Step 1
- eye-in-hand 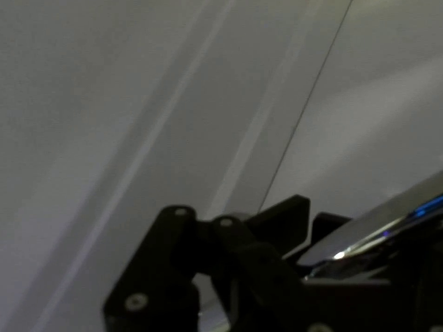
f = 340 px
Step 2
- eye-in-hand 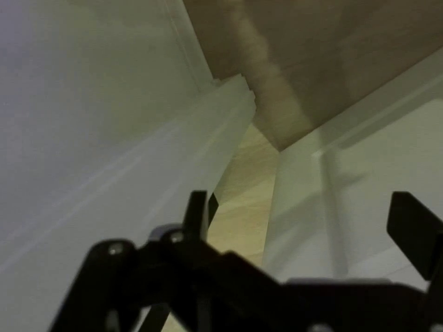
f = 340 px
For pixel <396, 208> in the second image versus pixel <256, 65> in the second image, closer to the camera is pixel <396, 208> in the second image.
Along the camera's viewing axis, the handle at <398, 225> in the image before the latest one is 0.114 m out.
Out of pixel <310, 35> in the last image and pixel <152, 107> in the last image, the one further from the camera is pixel <310, 35> in the last image.
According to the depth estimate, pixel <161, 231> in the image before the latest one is 0.119 m from the camera.
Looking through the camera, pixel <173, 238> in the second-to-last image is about 0.113 m away.
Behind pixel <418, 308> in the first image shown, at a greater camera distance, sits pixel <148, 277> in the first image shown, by 0.021 m.
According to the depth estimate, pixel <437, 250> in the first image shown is 0.104 m from the camera.
